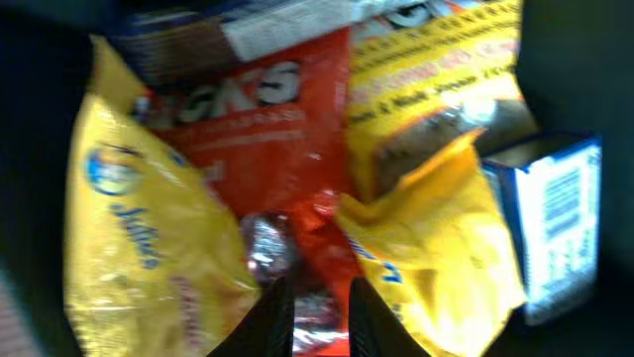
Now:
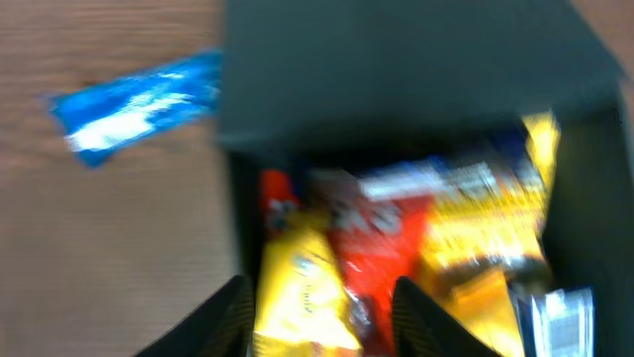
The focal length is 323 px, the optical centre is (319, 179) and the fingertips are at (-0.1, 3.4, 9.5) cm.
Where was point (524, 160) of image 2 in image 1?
out of view
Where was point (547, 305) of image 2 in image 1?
[536, 166]
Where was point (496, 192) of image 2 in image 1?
[440, 9]
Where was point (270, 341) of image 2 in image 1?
[100, 316]
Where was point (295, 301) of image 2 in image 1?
[122, 243]
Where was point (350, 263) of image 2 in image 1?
[230, 164]
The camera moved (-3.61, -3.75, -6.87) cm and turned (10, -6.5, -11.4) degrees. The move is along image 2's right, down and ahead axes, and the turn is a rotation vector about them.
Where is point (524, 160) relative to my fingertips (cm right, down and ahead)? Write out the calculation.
In image 1: out of view, so can't triangulate
Depth by eye: about 18.6 cm
Right of the camera: about 12.0 cm
Down from the camera: about -1.1 cm
From the fingertips = (right, down, depth) - fingertips = (12.0, -1.1, 18.6) - (-0.1, 3.4, 9.5) = (12.1, -4.5, 9.1) cm
Would the fingertips close on that exact spot? no
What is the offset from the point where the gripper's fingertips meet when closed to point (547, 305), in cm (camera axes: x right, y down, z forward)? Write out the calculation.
In image 1: (536, 166)
Lens distortion: small
Without the rotation = (536, 166) rotated by (-10, 6.5, 11.4) degrees = (591, 276)
Disparity in x = 591 - 547 = 44 px
Pixels from centre = 591 - 319 = 272 px
Depth = (focal length * move right - pixels from centre * move ahead) / disparity = (323 * (-3.61) - 272 * (-6.87)) / 44 = (-1166.03 - (-1868.64)) / 44 = 702.61 / 44 = 16.0 cm
Right of the camera: about 11.5 cm
Down from the camera: about 6.3 cm
From the fingertips = (right, down, depth) - fingertips = (11.5, 6.3, 16.0) - (-0.1, 3.4, 9.5) = (11.6, 2.9, 6.5) cm
Would the fingertips close on that exact spot? no
